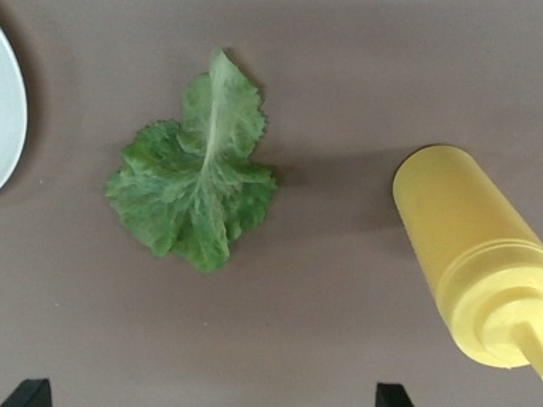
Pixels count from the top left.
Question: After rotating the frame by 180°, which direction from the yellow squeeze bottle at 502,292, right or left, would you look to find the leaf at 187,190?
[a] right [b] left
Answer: a

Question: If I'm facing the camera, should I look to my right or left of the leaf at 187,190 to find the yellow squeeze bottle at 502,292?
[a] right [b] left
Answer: b

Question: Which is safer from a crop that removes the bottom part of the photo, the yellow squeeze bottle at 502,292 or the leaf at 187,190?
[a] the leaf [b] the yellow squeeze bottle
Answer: a

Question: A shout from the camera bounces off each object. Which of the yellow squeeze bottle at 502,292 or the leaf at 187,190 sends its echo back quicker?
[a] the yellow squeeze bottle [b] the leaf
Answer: a

